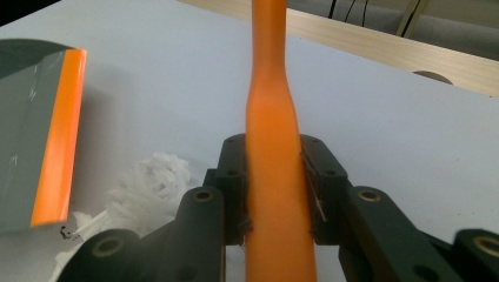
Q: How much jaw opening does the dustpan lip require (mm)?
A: 19 mm
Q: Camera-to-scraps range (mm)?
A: 195 mm
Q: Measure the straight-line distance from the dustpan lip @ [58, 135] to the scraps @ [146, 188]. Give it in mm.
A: 74 mm
